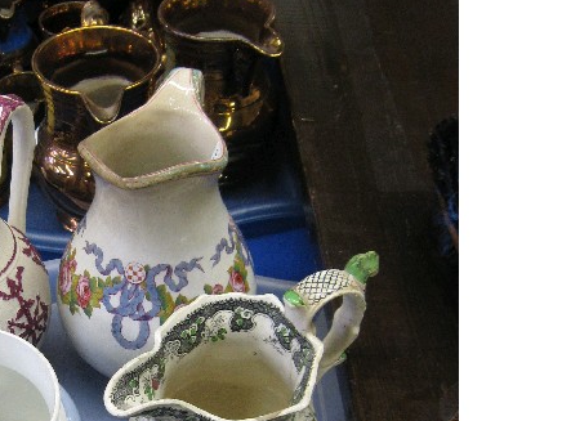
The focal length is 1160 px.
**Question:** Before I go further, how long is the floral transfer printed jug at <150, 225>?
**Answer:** Roughly 19.6 centimeters.

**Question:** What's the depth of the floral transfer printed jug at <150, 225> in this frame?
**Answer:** Looks like 69.3 centimeters.

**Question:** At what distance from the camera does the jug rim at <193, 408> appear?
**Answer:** It's about 60.8 centimeters away.

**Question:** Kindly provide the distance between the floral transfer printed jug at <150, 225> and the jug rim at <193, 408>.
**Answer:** About 13.7 centimeters.

